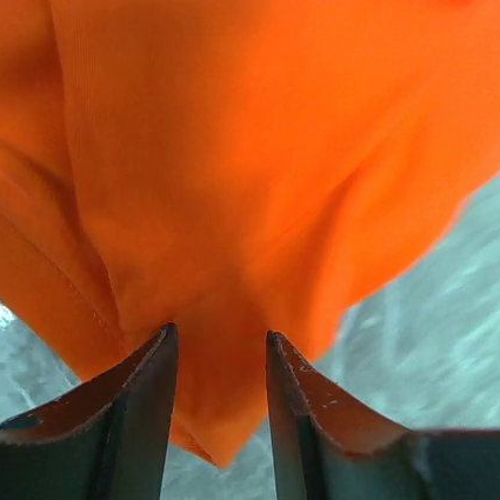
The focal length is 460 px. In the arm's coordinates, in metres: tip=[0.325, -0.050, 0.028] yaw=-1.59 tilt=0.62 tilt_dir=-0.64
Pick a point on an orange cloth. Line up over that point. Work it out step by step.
Orange cloth: pixel (224, 167)
Going straight down, the gripper lands at: (206, 321)
Gap right in the image ≈ 0.006 m
Gap up in the image ≈ 0.053 m
Image right, in the arm's axes = (cos(yaw), sin(yaw)) = (cos(-1.59), sin(-1.59)) = (-0.019, -1.000)
Image up, in the arm's axes = (-sin(yaw), cos(yaw)) = (1.000, -0.019)
Move = gap right × image right + gap up × image up = 0.006 × (-0.019, -1.000) + 0.053 × (1.000, -0.019) = (0.053, -0.007) m
Goal = tip + move = (0.325, -0.050) + (0.053, -0.007) = (0.378, -0.057) m
Distance to move = √(0.053² + (-0.007)²) = 0.053 m
Lined up before moving (within 0.02 m)? 0.053 ≥ 0.02, so no
